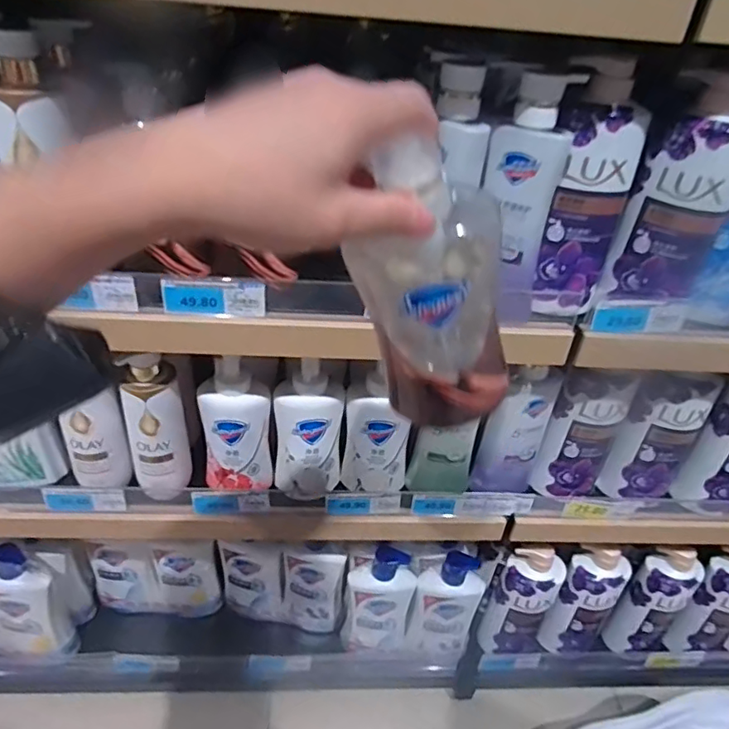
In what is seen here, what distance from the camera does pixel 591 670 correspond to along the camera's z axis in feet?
3.367

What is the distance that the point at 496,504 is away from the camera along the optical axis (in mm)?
774

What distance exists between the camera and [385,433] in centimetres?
71.3

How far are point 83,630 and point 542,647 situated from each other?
0.808 metres

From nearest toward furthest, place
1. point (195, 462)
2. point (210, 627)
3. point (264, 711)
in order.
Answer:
point (195, 462), point (264, 711), point (210, 627)

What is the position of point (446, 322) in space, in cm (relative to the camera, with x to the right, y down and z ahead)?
(4.7, -2.4, 32.4)

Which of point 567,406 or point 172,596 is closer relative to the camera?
point 567,406

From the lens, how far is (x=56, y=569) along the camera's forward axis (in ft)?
2.921

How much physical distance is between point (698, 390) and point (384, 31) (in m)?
0.620

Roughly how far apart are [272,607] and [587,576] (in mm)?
529

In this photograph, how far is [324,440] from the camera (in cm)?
72.8

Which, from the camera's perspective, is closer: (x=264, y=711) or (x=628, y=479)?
(x=628, y=479)

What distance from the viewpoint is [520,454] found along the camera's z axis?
758 millimetres

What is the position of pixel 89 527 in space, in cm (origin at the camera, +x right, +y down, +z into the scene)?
(-40.5, 24.0, 83.7)

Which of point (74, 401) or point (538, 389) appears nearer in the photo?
point (74, 401)

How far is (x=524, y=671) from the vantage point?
99.0 cm

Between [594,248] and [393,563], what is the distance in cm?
53.6

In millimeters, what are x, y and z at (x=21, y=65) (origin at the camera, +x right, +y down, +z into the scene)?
(-287, -250, 474)

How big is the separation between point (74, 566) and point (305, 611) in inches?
15.26

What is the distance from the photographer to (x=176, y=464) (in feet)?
2.394

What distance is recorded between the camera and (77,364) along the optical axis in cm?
23.4

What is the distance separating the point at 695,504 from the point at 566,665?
0.411m

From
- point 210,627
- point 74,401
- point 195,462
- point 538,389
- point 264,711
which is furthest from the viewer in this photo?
point 210,627
